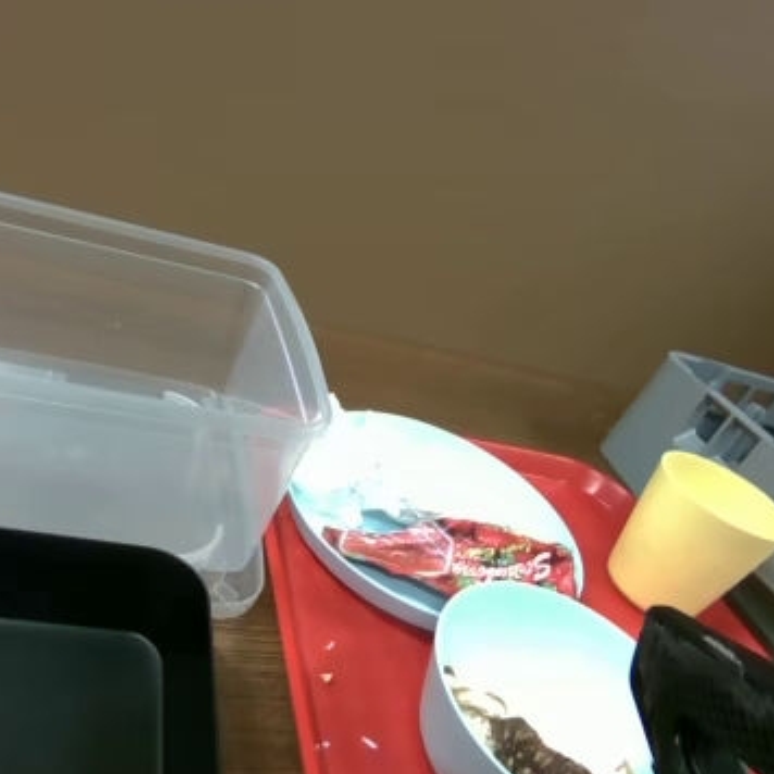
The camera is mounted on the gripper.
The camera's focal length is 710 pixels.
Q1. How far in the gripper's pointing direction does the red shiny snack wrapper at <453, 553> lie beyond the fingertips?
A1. 227 mm forward.

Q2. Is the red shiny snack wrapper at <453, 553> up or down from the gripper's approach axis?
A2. The gripper should go down.

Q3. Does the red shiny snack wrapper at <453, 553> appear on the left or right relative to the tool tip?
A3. Hmm, right.

